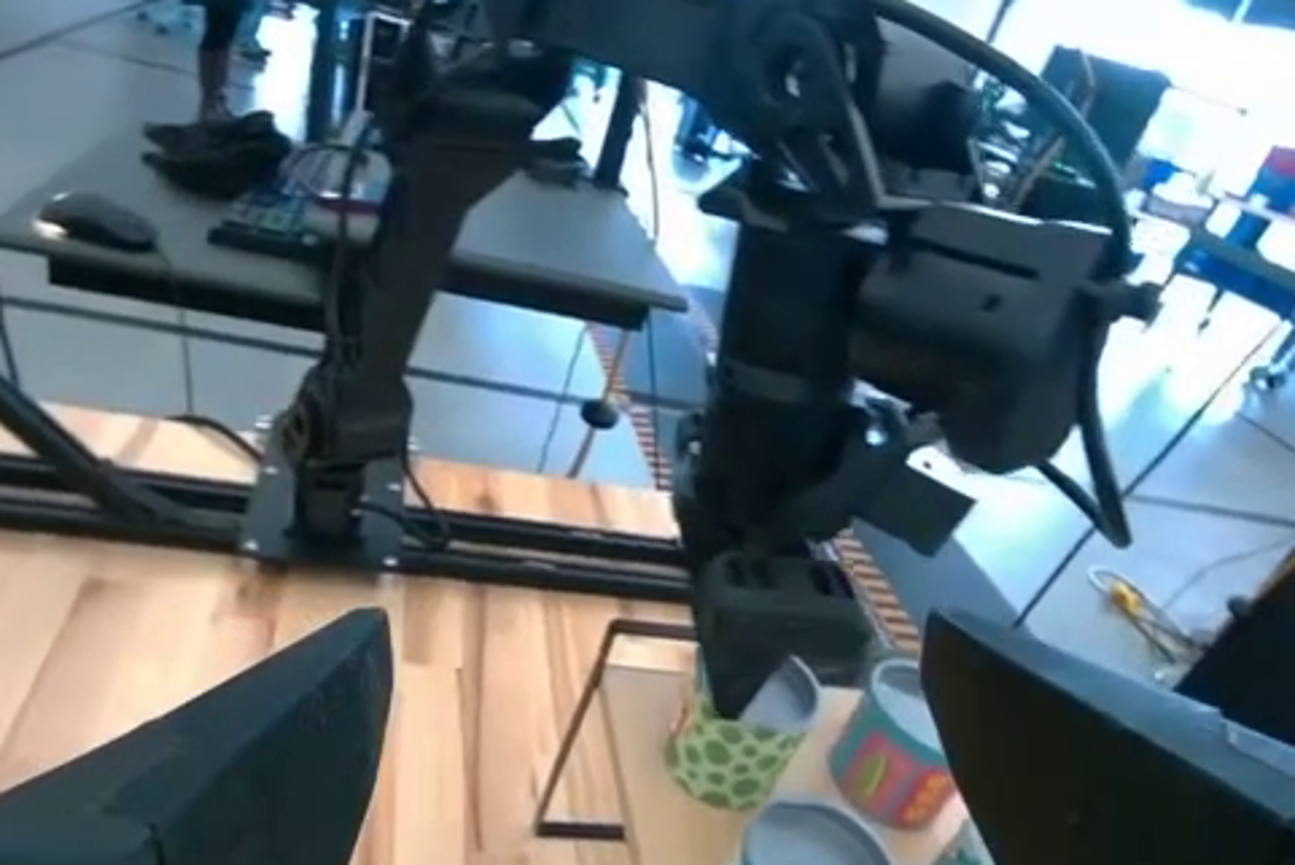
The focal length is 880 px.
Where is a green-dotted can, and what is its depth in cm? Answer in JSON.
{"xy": [730, 755], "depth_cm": 40.8}
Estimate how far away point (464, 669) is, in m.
0.660
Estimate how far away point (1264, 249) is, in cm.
388.1
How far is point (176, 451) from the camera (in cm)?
78.0
